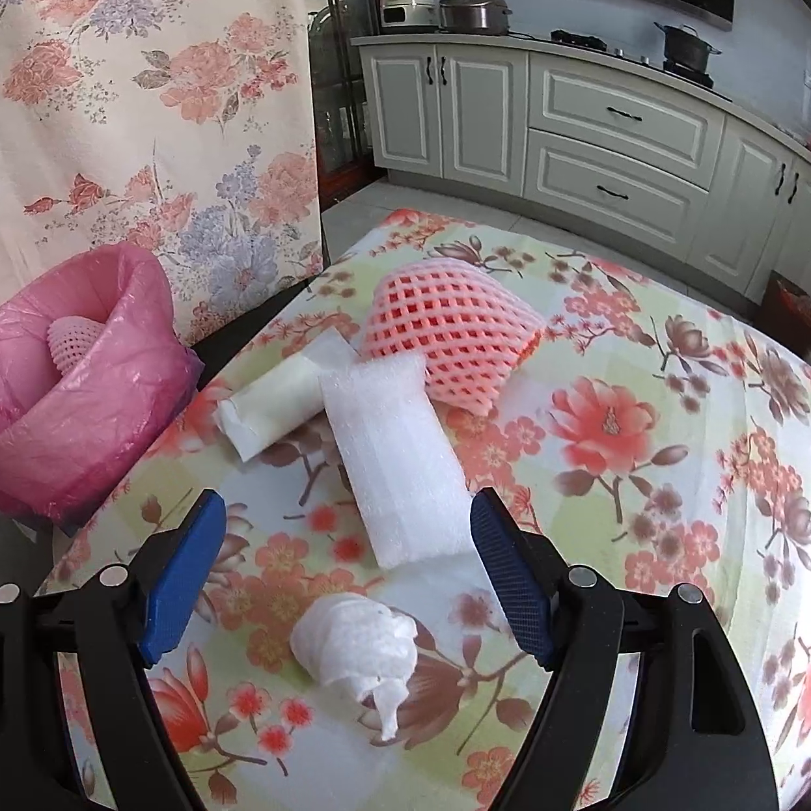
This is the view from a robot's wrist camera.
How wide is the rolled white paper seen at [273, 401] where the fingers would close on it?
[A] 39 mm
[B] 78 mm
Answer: A
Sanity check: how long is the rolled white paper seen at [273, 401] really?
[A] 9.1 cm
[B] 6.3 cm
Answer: A
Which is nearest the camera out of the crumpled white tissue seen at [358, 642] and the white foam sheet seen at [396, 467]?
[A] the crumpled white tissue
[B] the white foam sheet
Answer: A
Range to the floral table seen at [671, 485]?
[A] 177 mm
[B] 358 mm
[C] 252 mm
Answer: A
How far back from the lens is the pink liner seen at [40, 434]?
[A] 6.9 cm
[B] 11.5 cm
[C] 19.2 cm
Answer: C
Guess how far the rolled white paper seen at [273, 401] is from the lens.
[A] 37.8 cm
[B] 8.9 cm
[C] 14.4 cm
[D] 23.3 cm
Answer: D
